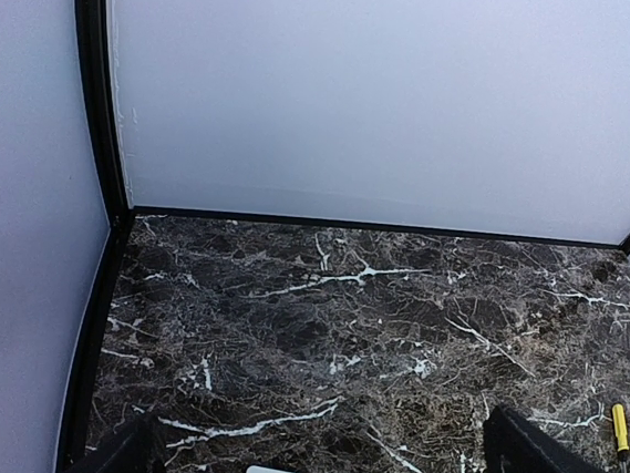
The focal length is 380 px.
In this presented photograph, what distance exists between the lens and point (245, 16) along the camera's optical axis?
15.10 inches

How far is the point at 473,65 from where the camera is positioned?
450mm

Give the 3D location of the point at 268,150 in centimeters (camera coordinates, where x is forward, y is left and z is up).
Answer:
(52.2, 6.5, 12.1)

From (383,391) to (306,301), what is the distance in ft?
0.51

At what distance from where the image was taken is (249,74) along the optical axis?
0.44 meters

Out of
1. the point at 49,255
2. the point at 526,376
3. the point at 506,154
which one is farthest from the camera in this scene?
the point at 506,154

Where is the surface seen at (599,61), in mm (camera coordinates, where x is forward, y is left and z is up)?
(436, -448, 275)

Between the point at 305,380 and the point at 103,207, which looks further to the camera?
the point at 103,207

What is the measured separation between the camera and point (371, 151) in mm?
541

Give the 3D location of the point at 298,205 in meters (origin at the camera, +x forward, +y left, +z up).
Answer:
(0.603, 0.026, 0.049)

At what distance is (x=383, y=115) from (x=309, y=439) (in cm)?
41.7

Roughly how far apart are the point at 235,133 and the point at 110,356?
32.8 centimetres

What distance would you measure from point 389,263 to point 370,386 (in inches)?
8.04

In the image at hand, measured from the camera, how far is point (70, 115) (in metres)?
0.36

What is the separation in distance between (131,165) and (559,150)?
707mm

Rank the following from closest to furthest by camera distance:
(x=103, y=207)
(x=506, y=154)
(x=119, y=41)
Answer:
(x=119, y=41) → (x=103, y=207) → (x=506, y=154)

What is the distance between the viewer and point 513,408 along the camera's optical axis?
0.43 metres

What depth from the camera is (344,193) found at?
1.950 ft

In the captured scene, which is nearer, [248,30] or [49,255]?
[49,255]

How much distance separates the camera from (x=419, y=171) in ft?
1.89

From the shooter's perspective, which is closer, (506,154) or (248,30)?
(248,30)

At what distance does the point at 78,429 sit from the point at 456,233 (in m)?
0.65

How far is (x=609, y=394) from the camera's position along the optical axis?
0.46 metres
